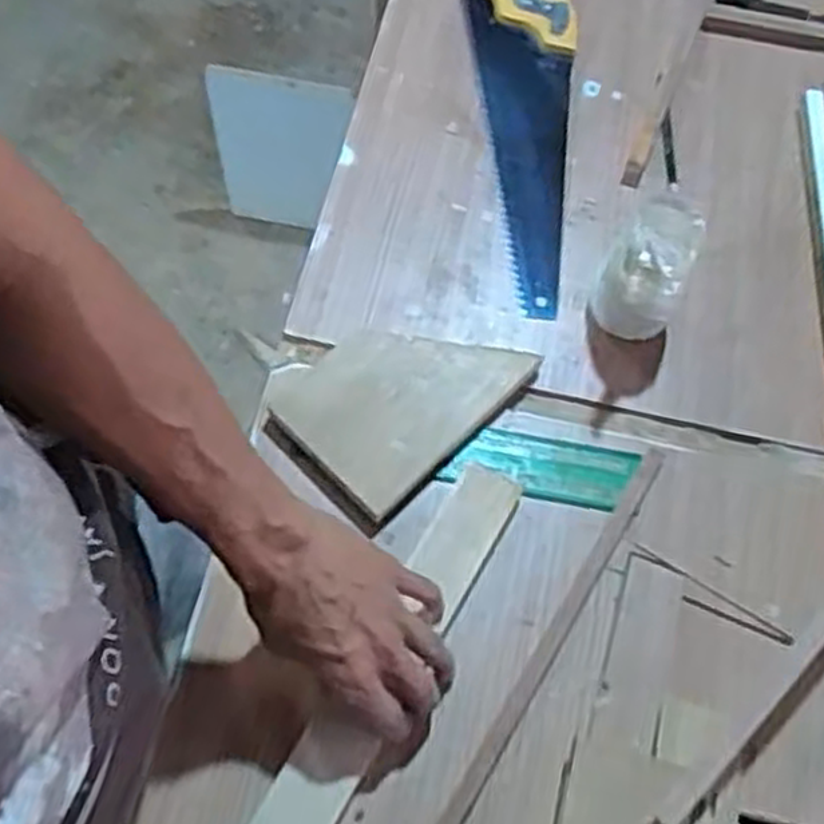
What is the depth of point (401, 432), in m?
0.70
